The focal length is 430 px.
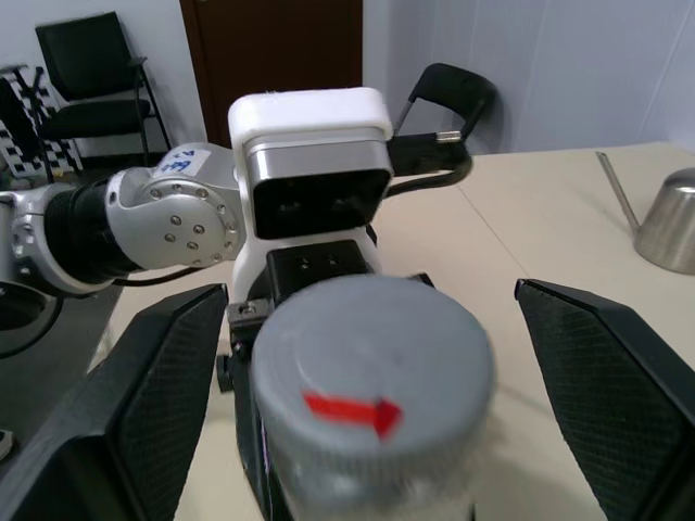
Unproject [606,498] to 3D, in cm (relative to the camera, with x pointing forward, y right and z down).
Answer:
(7.0, 4.4, 4.0)

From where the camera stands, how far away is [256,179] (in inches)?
4.42

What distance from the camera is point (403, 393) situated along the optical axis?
0.073 metres

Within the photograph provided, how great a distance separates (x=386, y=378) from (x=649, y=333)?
0.145ft

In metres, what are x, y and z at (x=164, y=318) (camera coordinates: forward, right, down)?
(0.075, -0.031, 0.010)

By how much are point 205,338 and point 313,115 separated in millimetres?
67

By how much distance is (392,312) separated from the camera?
8.7cm

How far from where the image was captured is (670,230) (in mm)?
421

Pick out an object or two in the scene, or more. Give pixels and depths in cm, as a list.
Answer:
- lid (369, 369): 7.5 cm

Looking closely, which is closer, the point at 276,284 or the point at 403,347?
the point at 403,347

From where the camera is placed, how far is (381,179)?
4.97 inches

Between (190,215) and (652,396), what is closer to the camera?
(652,396)

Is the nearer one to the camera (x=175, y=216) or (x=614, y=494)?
(x=614, y=494)

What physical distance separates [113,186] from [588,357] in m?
0.212

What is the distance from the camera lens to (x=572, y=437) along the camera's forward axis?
8.0 cm

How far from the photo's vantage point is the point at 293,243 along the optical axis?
159 millimetres

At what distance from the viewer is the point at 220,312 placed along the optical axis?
0.094 m

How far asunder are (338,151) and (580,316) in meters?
0.072
